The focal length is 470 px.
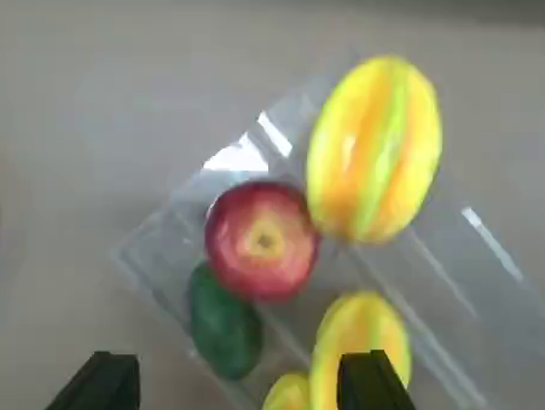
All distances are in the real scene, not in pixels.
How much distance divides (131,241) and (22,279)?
10.7 centimetres

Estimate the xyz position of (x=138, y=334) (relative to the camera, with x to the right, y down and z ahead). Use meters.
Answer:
(-0.128, 0.123, 0.442)

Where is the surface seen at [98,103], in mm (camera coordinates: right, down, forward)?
(-159, -92, 426)

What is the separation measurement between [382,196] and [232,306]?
0.577 feet

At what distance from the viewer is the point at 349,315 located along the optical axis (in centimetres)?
31.9

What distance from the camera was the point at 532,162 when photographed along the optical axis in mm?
465

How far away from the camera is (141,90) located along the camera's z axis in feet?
1.407

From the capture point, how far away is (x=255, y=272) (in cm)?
28.6

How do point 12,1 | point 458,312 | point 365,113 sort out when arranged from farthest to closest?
point 458,312
point 12,1
point 365,113

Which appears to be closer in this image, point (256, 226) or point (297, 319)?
point (256, 226)

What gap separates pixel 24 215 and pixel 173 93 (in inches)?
6.96

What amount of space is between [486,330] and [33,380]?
448mm

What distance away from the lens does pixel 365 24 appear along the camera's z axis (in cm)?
44.2

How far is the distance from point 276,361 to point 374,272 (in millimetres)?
129

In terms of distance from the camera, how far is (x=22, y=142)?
1.387 feet

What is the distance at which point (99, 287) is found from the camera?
43.7 cm

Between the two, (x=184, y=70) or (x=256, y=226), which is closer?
(x=256, y=226)

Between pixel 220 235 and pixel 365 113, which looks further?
pixel 220 235

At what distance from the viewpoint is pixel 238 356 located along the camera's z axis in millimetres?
371

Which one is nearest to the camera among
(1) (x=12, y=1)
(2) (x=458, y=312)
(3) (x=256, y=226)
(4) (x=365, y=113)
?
(4) (x=365, y=113)

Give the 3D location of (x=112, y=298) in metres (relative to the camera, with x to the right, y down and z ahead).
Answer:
(-0.150, 0.088, 0.438)

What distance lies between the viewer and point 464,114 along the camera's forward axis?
456 mm

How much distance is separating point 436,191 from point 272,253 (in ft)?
0.784
